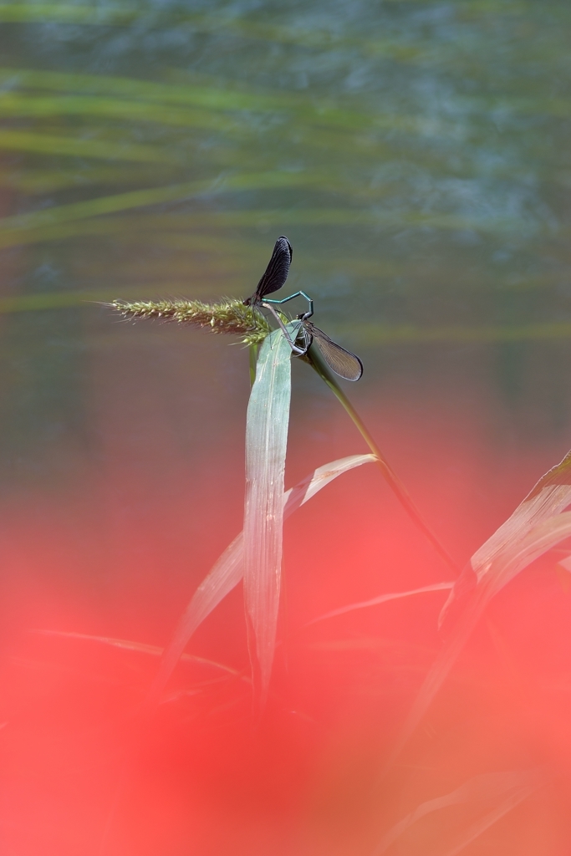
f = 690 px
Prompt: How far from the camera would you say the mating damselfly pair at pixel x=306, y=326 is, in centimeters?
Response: 29.8 cm

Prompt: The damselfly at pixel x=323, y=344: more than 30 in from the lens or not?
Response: Nope

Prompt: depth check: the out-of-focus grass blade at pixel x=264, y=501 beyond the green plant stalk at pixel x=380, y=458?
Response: Nope

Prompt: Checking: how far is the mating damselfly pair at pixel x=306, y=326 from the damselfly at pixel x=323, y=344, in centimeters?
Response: 2.0 cm

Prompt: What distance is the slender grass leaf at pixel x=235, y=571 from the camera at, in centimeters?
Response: 30.6 cm

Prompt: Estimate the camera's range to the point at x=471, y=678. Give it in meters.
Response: 0.354 m

